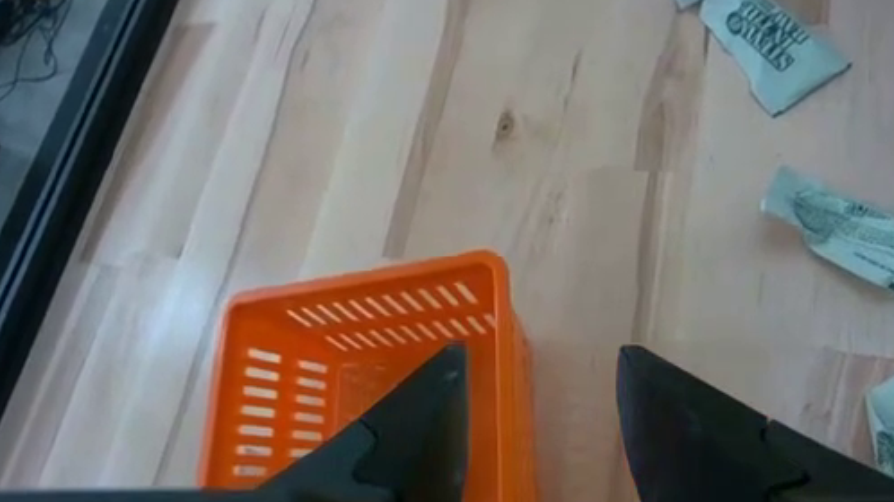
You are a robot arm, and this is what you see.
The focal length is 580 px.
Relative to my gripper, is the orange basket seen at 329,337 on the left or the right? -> Left.
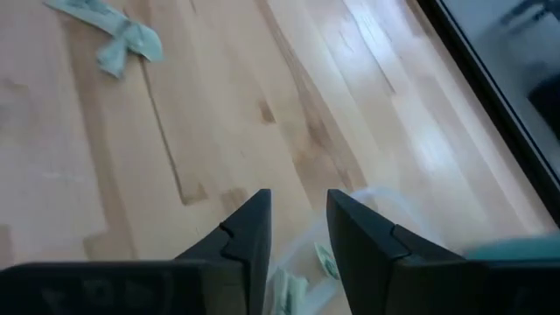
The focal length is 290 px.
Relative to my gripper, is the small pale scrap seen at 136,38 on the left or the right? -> Left.
